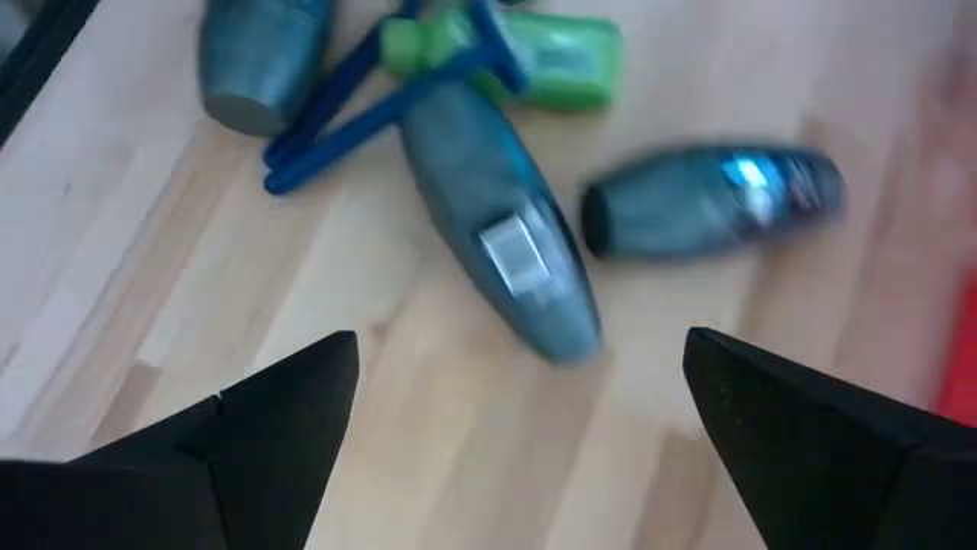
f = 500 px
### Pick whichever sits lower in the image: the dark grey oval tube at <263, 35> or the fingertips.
In the image, the fingertips appear lower than the dark grey oval tube at <263, 35>.

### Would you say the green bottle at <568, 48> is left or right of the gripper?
I'm going with right.

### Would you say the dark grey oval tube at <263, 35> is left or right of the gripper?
I'm going with left.

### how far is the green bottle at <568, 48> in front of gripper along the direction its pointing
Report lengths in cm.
Approximately 12.1 centimetres.

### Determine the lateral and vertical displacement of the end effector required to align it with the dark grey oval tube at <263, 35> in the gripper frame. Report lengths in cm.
You'd move 9.2 centimetres to the left and 7.4 centimetres up.

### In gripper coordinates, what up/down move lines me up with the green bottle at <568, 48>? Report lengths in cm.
For the arm to point straight at the green bottle at <568, 48>, its up/down shift in the end effector's frame is 7.1 centimetres up.

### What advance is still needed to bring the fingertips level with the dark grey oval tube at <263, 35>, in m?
It's 0.103 metres.

